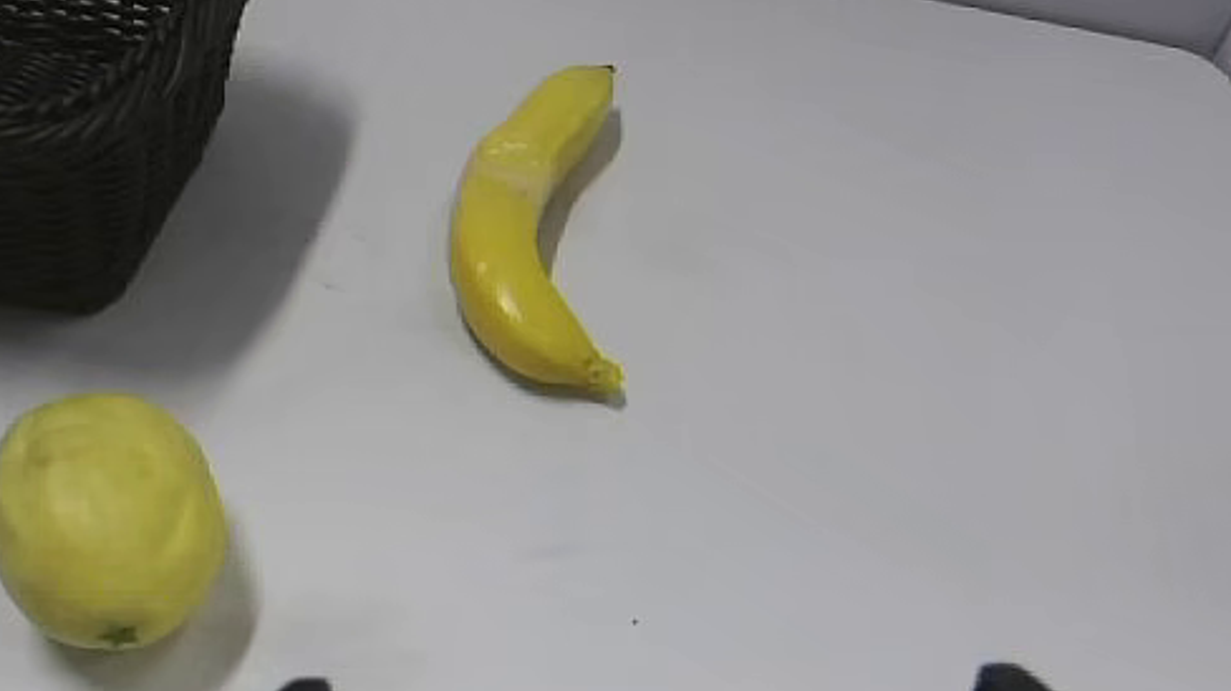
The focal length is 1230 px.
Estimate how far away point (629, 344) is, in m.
0.498
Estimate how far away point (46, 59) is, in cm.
54.7
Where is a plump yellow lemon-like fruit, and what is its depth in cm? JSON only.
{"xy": [107, 518], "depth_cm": 35.2}
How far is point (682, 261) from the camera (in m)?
0.534
